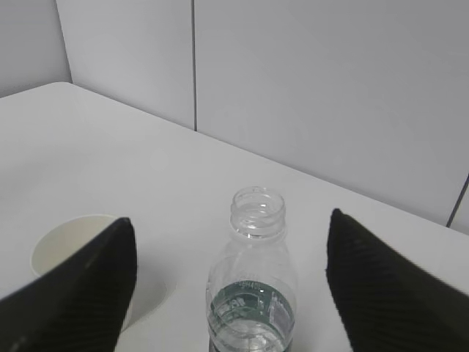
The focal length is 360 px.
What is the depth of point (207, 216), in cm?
45.2
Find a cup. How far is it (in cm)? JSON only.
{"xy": [62, 245], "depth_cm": 30.0}
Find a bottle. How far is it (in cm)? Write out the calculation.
Location: (253, 292)
Endpoints: (211, 269), (293, 269)
Apparent span = 293 - 211 = 82 px
Actual span ≈ 5.1 cm
Depth = focal length · actual span / apparent span = 360 · 5.1 / 82 = 22.4 cm
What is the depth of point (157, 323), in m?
0.325
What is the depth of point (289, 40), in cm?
47.3
